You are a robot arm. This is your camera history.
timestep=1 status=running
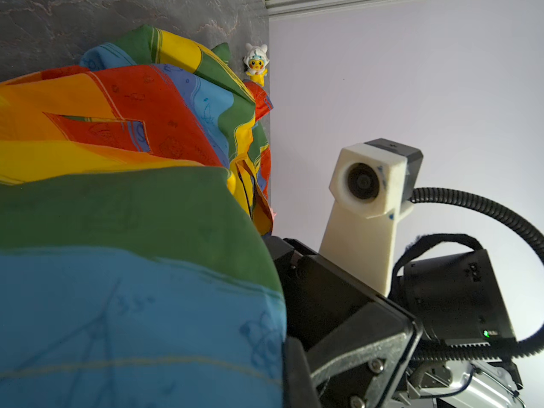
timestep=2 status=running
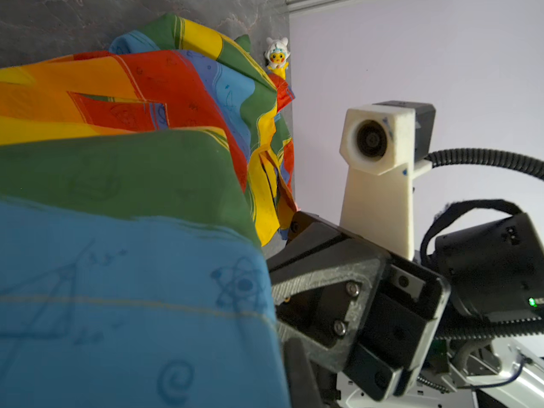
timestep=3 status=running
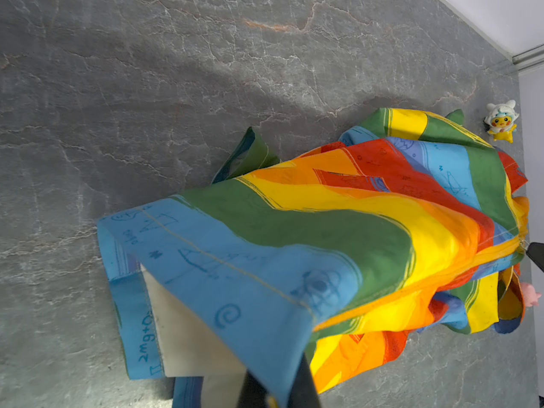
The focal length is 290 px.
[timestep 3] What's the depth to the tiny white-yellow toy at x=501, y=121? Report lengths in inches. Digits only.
20.2
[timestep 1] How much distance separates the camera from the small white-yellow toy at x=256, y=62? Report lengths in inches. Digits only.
21.1
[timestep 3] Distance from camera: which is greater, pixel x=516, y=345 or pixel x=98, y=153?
pixel x=516, y=345
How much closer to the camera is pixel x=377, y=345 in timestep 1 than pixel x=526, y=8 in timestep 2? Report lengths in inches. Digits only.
18.9
